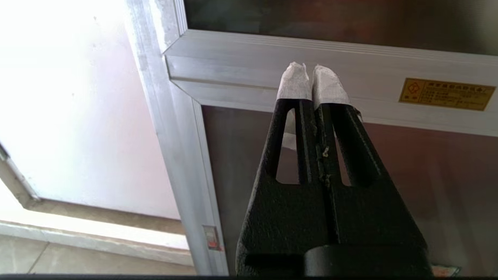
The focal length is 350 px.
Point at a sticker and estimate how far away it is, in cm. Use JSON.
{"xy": [457, 95], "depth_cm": 34.8}
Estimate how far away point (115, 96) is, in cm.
74.9
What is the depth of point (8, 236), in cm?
117.8
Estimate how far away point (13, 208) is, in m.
1.083
